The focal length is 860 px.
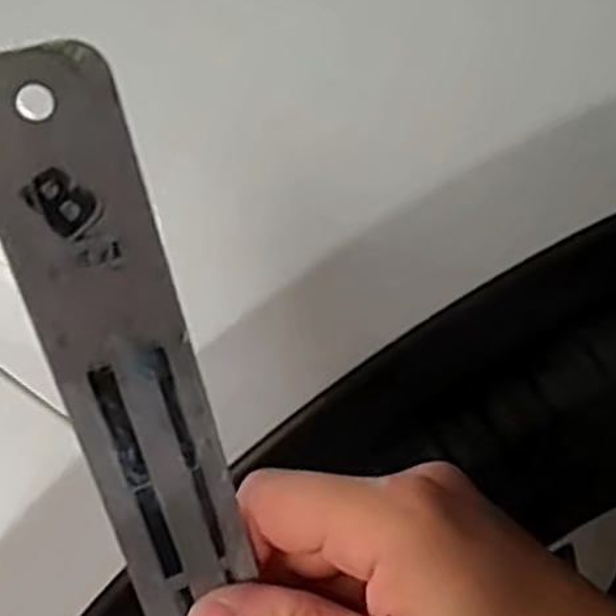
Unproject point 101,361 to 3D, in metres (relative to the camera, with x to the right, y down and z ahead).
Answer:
(-0.046, 0.012, 0.197)

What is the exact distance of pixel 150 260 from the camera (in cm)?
19.3

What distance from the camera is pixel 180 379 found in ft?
0.677

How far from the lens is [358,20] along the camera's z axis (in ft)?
2.002

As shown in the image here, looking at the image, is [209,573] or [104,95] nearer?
[104,95]

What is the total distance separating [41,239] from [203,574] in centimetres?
10.2

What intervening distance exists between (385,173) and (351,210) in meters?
0.040

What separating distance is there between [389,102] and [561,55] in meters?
0.129

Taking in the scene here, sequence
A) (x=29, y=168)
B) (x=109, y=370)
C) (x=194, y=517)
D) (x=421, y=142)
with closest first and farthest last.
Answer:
(x=29, y=168)
(x=109, y=370)
(x=194, y=517)
(x=421, y=142)

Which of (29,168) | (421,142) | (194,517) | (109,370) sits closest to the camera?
(29,168)

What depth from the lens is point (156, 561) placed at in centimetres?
22.3

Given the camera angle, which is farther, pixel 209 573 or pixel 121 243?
pixel 209 573

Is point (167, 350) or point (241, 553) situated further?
point (241, 553)

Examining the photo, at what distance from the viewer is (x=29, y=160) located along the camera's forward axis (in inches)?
6.92

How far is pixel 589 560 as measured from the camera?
0.538 m

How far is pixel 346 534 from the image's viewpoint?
0.218m

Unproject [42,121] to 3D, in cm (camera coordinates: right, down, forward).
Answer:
(-5.2, -3.6, 17.4)

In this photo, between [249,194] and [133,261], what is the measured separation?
0.458 meters

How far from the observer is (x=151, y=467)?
211mm

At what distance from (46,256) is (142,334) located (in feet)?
0.091

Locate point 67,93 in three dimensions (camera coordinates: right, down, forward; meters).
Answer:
(-0.047, -0.042, 0.174)

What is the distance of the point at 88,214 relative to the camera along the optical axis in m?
0.184

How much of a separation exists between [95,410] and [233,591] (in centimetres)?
6.8
